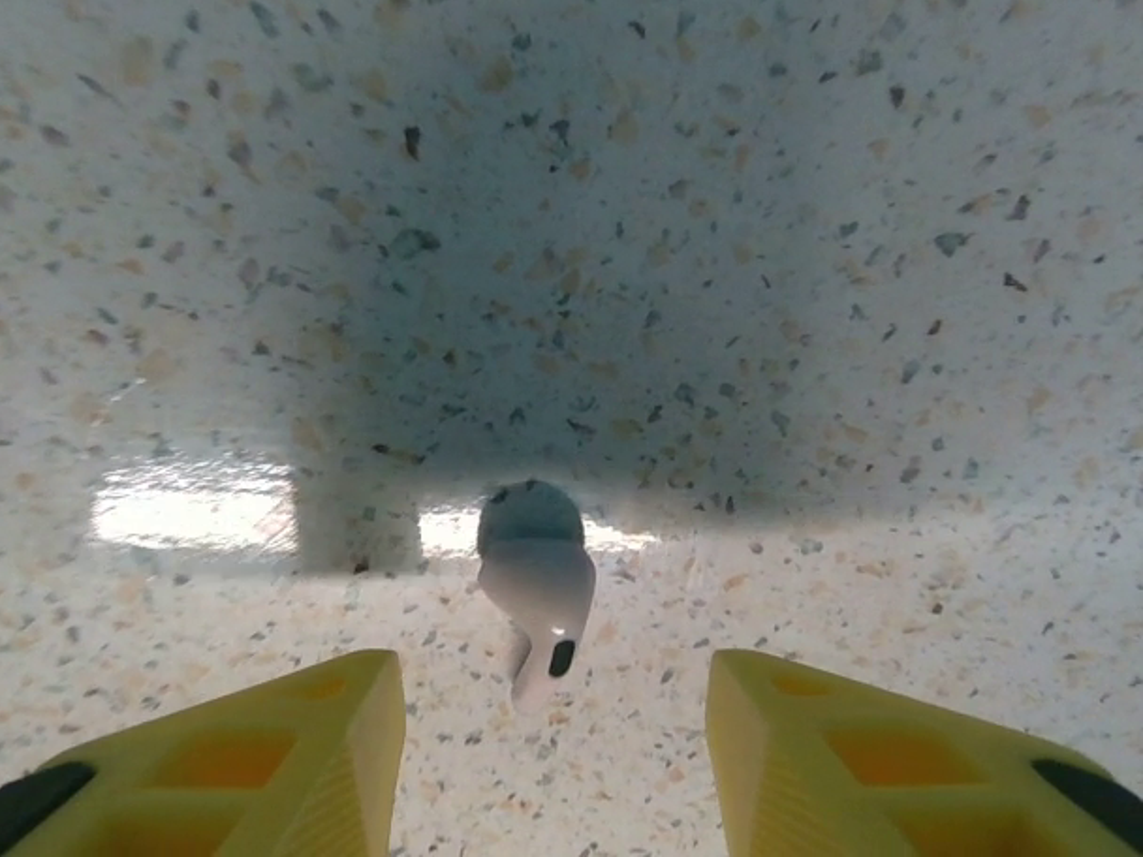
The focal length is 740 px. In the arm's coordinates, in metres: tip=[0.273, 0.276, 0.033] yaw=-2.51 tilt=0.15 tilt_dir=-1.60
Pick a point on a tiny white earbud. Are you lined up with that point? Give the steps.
Tiny white earbud: pixel (536, 585)
Where the gripper would land: (546, 629)
Gap right in the image ≈ -0.002 m
Gap up in the image ≈ 0.006 m
Image right, in the arm's axes = (cos(yaw), sin(yaw)) = (cos(-2.51), sin(-2.51)) = (-0.807, -0.590)
Image up, in the arm's axes = (-sin(yaw), cos(yaw)) = (0.590, -0.807)
Move = gap right × image right + gap up × image up = -0.002 × (-0.807, -0.590) + 0.006 × (0.590, -0.807) = (0.005, -0.004) m
Goal = tip + move = (0.273, 0.276) + (0.005, -0.004) = (0.278, 0.272) m
Distance to move = √(0.005² + (-0.004)²) = 0.006 m
Lined up (within 0.02 m)? 0.006 < 0.02, so yes
